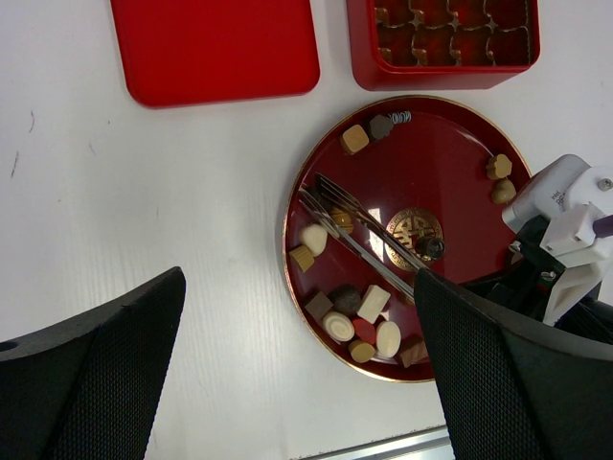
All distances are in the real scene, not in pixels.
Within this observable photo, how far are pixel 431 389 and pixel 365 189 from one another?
243 mm

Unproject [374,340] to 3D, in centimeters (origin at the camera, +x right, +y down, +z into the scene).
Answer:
(7.0, 11.4, 39.4)

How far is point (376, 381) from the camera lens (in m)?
0.41

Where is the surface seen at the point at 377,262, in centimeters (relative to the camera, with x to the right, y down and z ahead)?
(7.6, 3.2, 40.5)

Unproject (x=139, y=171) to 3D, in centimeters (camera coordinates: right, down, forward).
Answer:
(-15.9, -5.8, 35.4)

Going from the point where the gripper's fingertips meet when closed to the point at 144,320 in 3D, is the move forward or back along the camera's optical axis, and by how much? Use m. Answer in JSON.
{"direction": "back", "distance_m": 0.039}

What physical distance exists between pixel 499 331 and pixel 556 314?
0.422 ft

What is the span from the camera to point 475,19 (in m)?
0.38

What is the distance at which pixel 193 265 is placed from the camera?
0.37m

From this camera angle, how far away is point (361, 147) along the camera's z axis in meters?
0.39

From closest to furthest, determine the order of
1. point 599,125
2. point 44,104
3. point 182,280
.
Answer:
point 182,280, point 44,104, point 599,125

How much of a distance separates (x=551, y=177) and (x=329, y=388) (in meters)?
0.31

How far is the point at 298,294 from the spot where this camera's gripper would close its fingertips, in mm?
230

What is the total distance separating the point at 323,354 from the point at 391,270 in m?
0.12

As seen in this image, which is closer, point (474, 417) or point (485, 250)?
point (474, 417)

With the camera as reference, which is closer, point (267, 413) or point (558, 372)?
point (558, 372)

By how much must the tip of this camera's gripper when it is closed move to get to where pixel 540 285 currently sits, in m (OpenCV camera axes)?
(0.126, 0.010, 0.047)

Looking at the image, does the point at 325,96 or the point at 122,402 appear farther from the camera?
the point at 325,96

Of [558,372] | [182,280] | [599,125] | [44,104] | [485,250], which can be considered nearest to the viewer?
[558,372]

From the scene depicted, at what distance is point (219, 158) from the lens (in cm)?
37.0

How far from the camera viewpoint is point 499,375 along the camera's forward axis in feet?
0.28

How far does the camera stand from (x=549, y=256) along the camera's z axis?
17.1 centimetres

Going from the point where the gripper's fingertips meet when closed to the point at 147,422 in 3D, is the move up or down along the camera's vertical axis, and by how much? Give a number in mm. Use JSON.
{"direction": "down", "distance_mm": 40}

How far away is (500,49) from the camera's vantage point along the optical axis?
1.270ft

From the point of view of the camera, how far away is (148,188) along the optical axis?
1.168 feet

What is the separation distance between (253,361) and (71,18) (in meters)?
0.36

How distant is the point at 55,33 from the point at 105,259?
20.8cm
